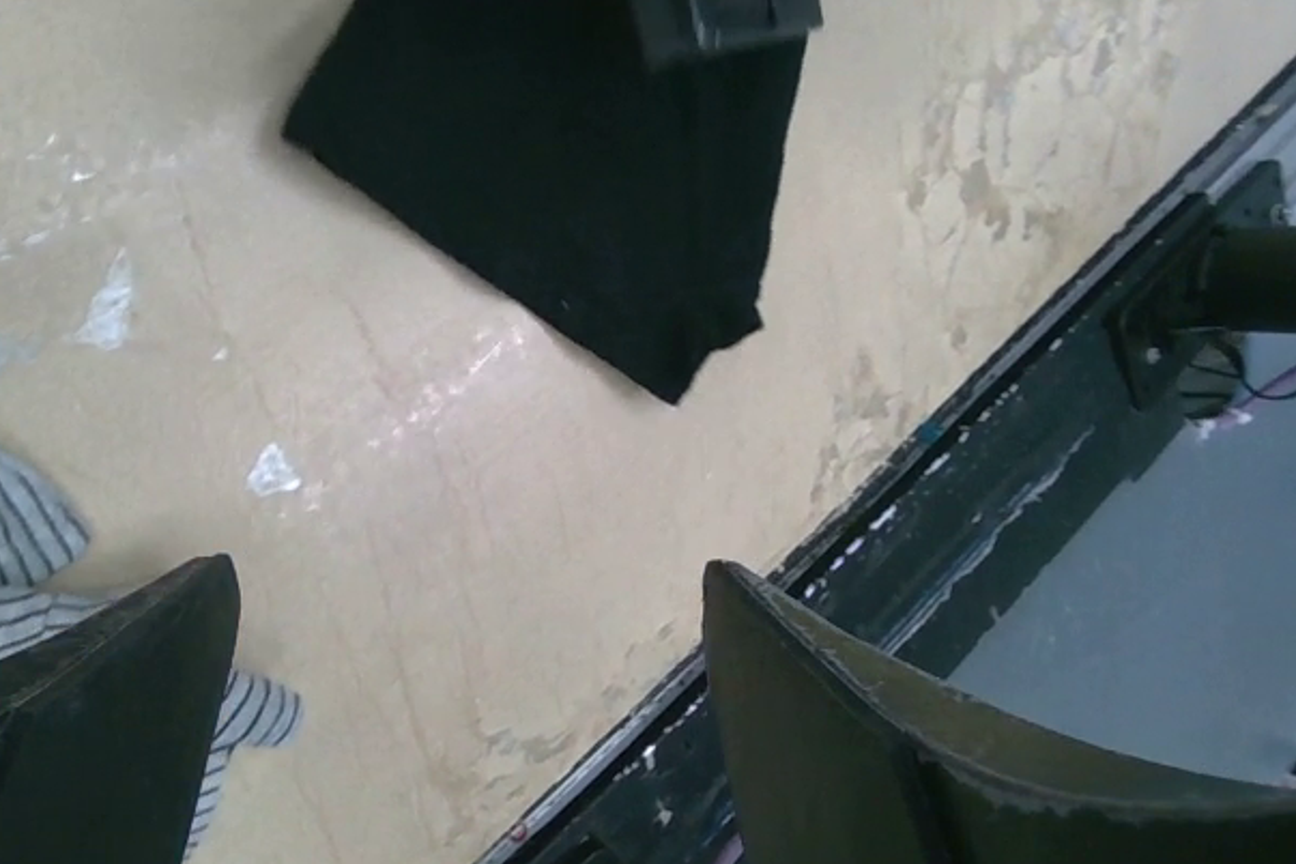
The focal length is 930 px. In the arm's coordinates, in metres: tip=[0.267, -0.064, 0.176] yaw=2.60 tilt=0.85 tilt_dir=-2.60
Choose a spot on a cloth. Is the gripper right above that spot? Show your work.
Cloth: pixel (579, 170)
Spot straight below the gripper: (236, 445)
Offset right in the picture ≈ 0.124 m
Offset up in the picture ≈ 0.094 m
Picture right, in the arm's axes = (cos(yaw), sin(yaw)) = (cos(2.60), sin(2.60)) = (-0.857, 0.516)
Picture up, in the arm's axes = (-sin(yaw), cos(yaw)) = (-0.516, -0.857)
Move = offset right × picture right + offset up × picture up = 0.124 × (-0.857, 0.516) + 0.094 × (-0.516, -0.857) = (-0.155, -0.017) m
Goal = tip + move = (0.267, -0.064) + (-0.155, -0.017) = (0.112, -0.081) m
Distance to move = √((-0.155)² + (-0.017)²) = 0.156 m
Lined up (within 0.02 m)? 0.156 ≥ 0.02, so no
